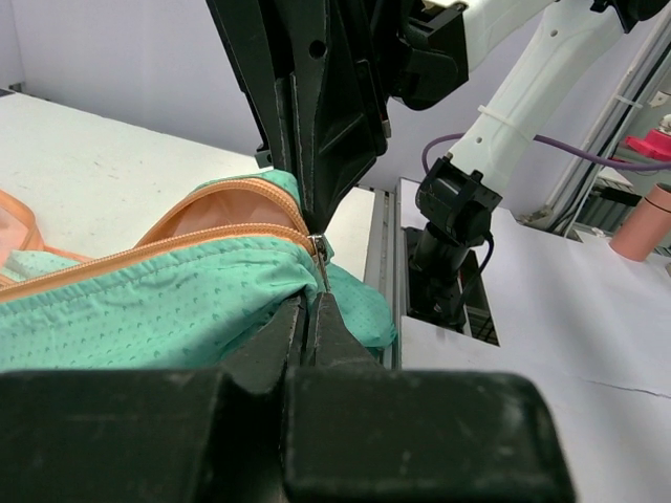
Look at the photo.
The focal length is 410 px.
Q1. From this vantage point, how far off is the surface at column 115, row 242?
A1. 0.461 m

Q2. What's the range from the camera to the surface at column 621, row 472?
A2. 0.376 m

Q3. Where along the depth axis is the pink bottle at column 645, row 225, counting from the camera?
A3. 0.738 m

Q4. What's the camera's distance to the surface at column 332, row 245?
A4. 0.562 m

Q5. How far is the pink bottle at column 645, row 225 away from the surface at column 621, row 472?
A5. 0.537 m

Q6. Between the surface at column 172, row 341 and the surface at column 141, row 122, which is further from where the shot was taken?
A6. The surface at column 141, row 122

